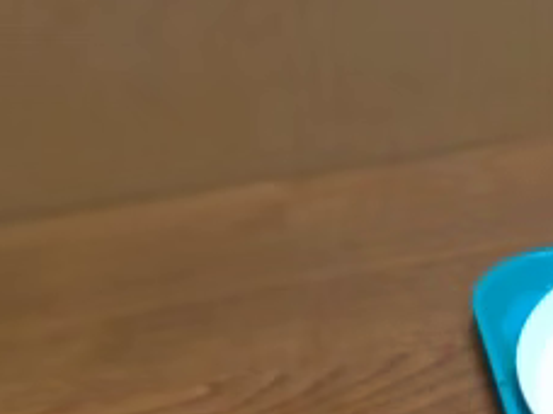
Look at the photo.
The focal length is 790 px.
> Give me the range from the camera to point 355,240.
51.6 cm
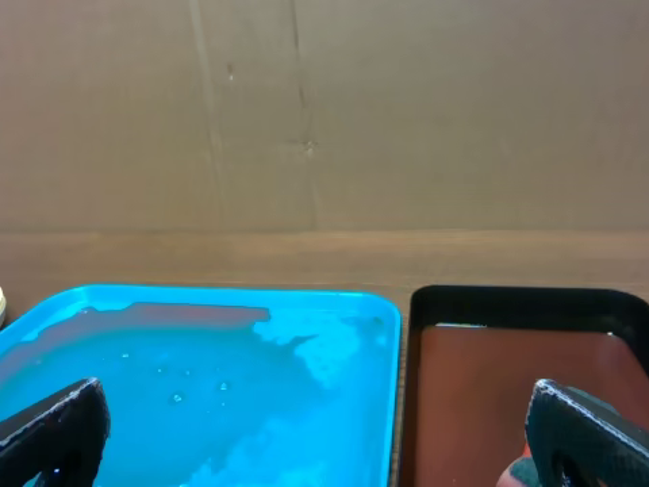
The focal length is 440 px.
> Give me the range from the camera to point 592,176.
55.5 cm
